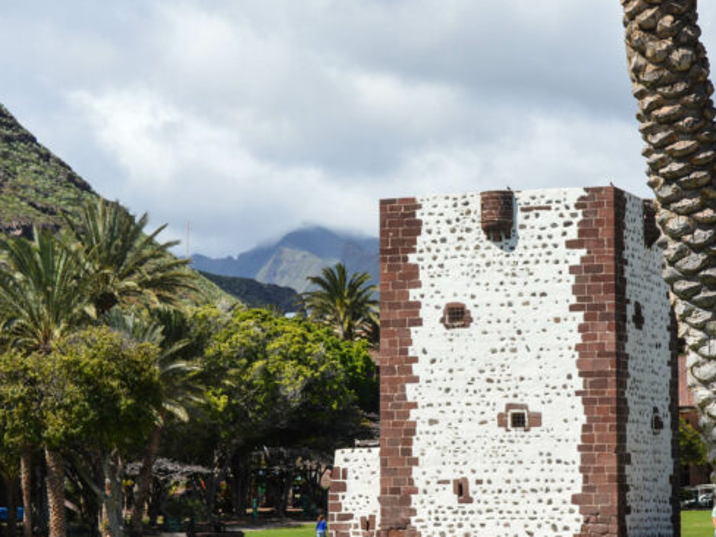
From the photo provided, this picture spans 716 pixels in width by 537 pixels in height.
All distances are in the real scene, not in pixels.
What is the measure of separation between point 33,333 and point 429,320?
41.2 feet

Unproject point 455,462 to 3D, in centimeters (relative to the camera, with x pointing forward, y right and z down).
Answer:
(3938, 250, 497)

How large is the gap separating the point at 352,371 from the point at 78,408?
3936 centimetres

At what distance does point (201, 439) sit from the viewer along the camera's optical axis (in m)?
64.7

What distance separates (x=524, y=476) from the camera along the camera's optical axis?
38738mm

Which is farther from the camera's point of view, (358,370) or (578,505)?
(358,370)

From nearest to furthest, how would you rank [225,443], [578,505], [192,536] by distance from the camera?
[578,505] < [192,536] < [225,443]

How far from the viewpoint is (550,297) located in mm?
38713

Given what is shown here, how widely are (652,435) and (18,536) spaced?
955 inches

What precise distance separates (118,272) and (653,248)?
17939 millimetres

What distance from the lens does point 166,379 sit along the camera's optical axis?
1762 inches

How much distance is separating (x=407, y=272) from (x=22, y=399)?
10.1 metres

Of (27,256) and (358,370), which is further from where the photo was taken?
(358,370)

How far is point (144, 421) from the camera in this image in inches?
1472

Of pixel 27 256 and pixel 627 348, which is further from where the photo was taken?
pixel 27 256

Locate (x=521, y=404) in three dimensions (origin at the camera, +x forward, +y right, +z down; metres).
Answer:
(38.89, 4.14, 3.44)

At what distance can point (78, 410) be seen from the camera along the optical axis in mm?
36610

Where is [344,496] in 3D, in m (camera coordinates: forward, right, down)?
(41.00, -0.36, 6.05)

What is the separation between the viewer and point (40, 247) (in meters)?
46.6

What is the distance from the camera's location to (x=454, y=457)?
129ft

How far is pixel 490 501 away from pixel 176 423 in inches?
759

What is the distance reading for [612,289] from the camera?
37.9 metres

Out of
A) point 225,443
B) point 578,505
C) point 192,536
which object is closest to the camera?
point 578,505
